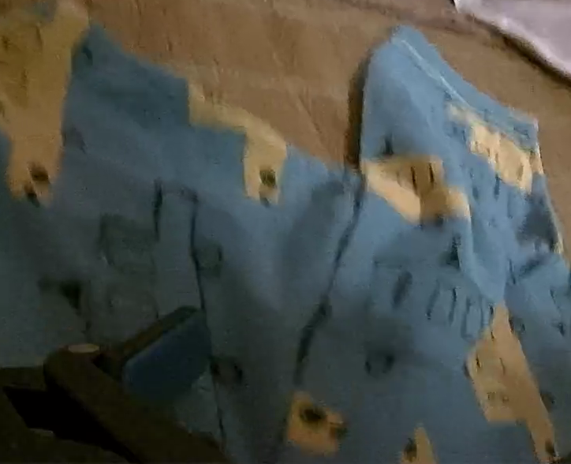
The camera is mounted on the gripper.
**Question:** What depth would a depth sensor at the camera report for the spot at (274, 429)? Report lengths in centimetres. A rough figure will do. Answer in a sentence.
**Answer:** From the viewpoint of this photo, the spot at (274, 429) is 16 centimeters away.

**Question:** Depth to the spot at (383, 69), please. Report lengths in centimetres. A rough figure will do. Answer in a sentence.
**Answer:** The spot at (383, 69) sits 34 centimeters from the camera.

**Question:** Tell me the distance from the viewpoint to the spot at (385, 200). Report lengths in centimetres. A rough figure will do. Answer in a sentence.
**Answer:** From where the picture was taken, the spot at (385, 200) is about 25 centimeters away.

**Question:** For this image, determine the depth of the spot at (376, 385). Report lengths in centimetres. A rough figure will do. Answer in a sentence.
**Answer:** The distance from the camera to the spot at (376, 385) is 19 centimeters.

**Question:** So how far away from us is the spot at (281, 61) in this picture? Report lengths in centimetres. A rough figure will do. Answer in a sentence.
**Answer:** The estimated depth of the spot at (281, 61) from the camera is 30 centimeters.

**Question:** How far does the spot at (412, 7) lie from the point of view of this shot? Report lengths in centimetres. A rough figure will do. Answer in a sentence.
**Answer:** In this image, the depth of the spot at (412, 7) is roughly 44 centimeters.

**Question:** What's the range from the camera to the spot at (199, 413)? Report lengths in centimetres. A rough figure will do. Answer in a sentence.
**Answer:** The z-distance from the camera to the spot at (199, 413) is 16 centimeters.

